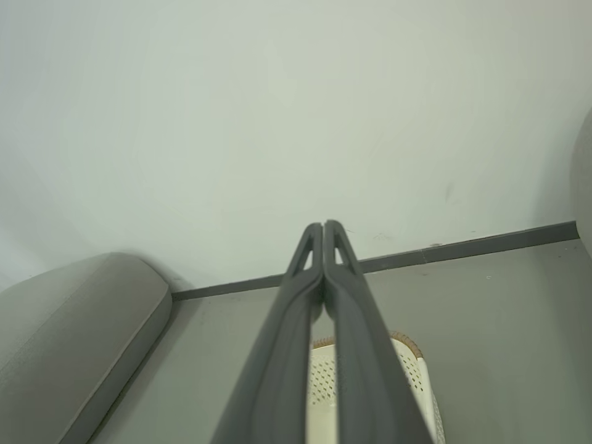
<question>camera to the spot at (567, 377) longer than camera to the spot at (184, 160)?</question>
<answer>no</answer>
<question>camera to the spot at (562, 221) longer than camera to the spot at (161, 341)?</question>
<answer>no</answer>
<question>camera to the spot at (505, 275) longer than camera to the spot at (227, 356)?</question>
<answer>no</answer>
